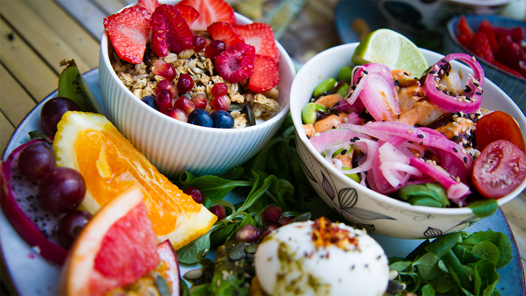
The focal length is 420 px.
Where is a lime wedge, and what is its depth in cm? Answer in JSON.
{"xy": [391, 52], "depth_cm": 23.5}
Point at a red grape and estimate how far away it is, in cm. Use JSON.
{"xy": [62, 190], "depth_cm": 16.6}
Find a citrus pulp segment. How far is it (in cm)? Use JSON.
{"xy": [124, 173], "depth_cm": 19.3}
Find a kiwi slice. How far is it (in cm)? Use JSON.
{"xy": [77, 88], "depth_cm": 21.8}
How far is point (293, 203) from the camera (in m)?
0.223
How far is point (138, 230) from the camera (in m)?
0.164
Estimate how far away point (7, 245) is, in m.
0.161
